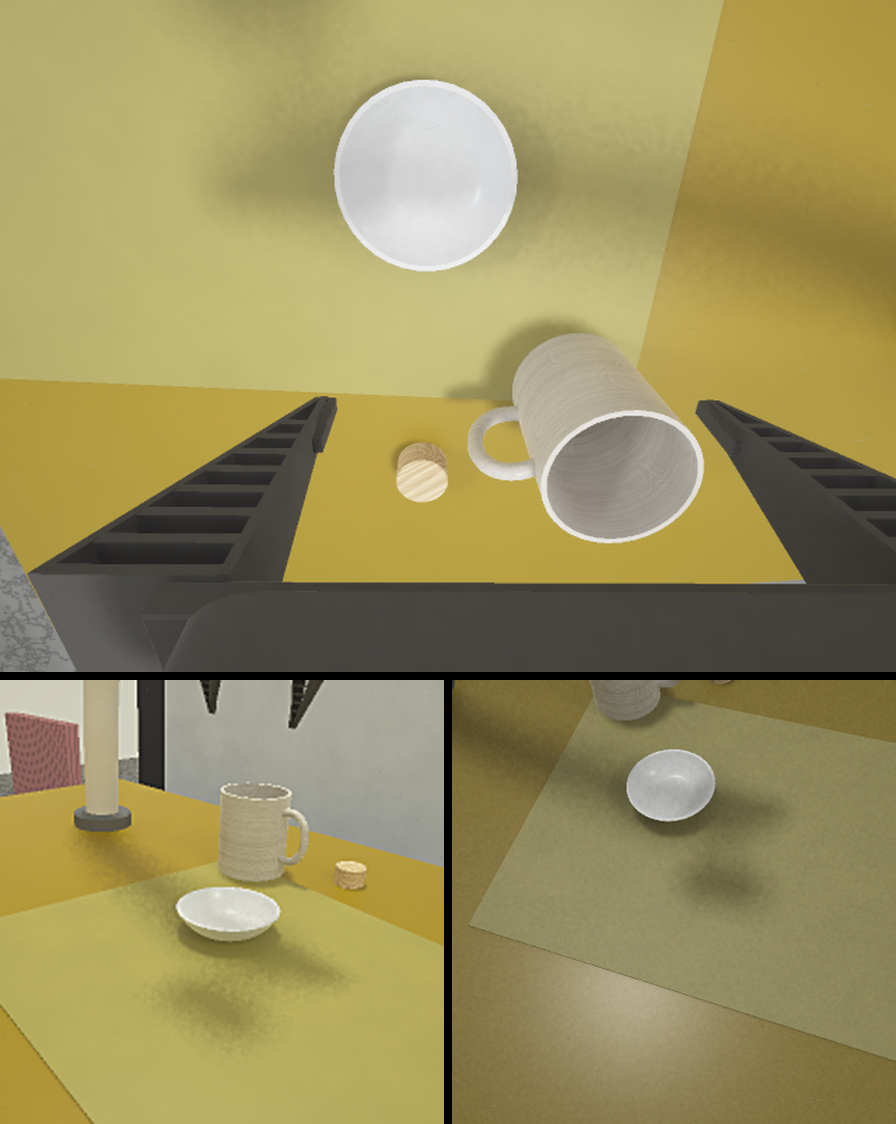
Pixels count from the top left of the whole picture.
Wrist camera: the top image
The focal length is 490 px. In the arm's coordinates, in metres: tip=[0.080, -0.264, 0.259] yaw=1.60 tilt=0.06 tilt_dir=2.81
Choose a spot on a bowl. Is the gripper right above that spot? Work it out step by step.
Bowl: pixel (426, 176)
Going straight down, the gripper lands at: (470, 256)
Error right in the image ~ -0.027 m
Error up in the image ~ 0.044 m
Image right, in the arm's axes = (cos(yaw), sin(yaw)) = (cos(1.60), sin(1.60)) = (-0.029, 1.000)
Image up, in the arm's axes = (-sin(yaw), cos(yaw)) = (-1.000, -0.029)
Move = error right * image right + error up * image up = -0.027 * (-0.029, 1.000) + 0.044 * (-1.000, -0.029) = (-0.043, -0.028) m
Target = tip + move = (0.080, -0.264) + (-0.043, -0.028) = (0.037, -0.292) m
Length of the move = sqrt((-0.043)**2 + (-0.028)**2) = 0.051 m
Lined up (within 0.02 m)? 0.051 >= 0.02, so no
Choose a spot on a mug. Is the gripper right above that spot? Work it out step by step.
Mug: pixel (608, 459)
Going straight down, the gripper lands at: (470, 256)
Error right in the image ~ 0.100 m
Error up in the image ~ -0.139 m
Image right, in the arm's axes = (cos(yaw), sin(yaw)) = (cos(1.60), sin(1.60)) = (-0.029, 1.000)
Image up, in the arm's axes = (-sin(yaw), cos(yaw)) = (-1.000, -0.029)
Move = error right * image right + error up * image up = 0.100 * (-0.029, 1.000) + (-0.139) * (-1.000, -0.029) = (0.136, 0.104) m
Target = tip + move = (0.080, -0.264) + (0.136, 0.104) = (0.216, -0.160) m
Length of the move = sqrt(0.136**2 + 0.104**2) = 0.171 m
Lined up (within 0.02 m)? 0.171 >= 0.02, so no
